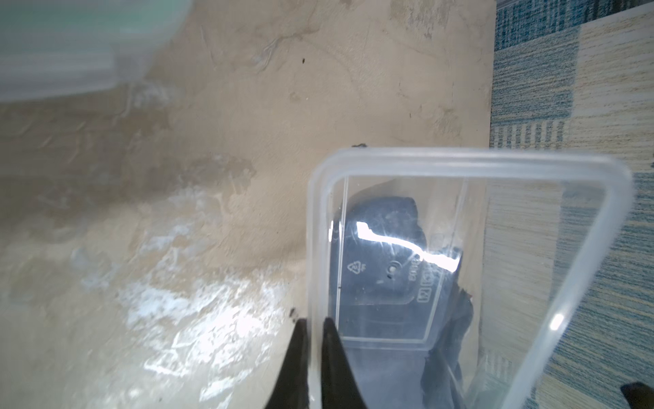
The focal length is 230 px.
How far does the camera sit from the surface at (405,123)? About 0.262 m.
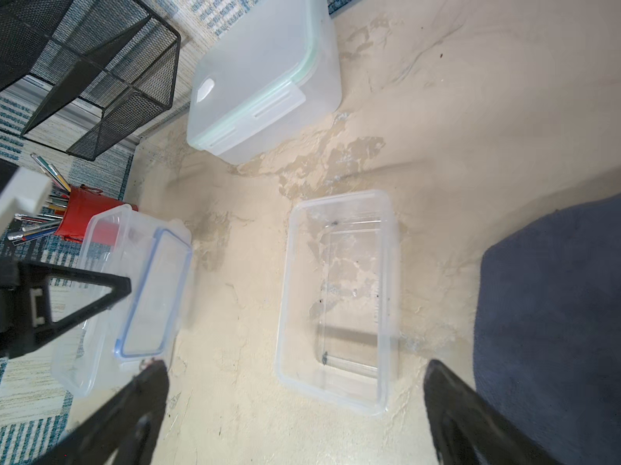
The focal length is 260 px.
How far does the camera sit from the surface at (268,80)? About 0.251 m.
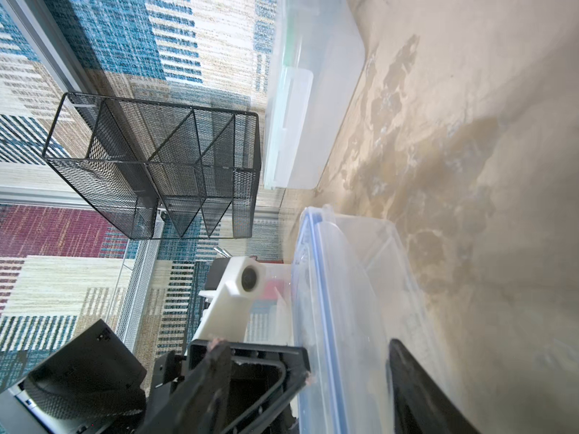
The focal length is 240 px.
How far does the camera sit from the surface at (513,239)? About 0.082 m.
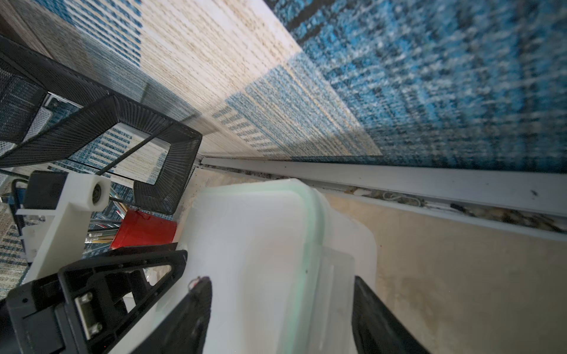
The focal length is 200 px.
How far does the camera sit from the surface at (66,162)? About 0.520 m.
